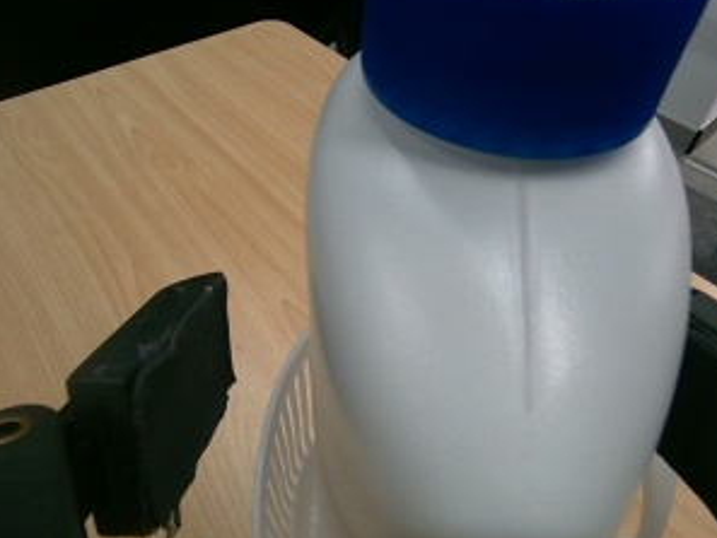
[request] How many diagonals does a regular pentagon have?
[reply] A regular pentagon has five diagonals.
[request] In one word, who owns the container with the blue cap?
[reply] Unknown
[request] How far from the surface at x=713, y=469 is the white ribbed basket at x=281, y=466 in centimetres? Answer in a sentence.
[reply] My estimate is 12.5 cm.
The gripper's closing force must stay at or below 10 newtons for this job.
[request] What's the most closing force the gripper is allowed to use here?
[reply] The gripper may use at most 10 newtons of closing force.
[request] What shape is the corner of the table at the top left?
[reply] Gently rounded
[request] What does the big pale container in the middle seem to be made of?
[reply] It seems to be made of plastic.
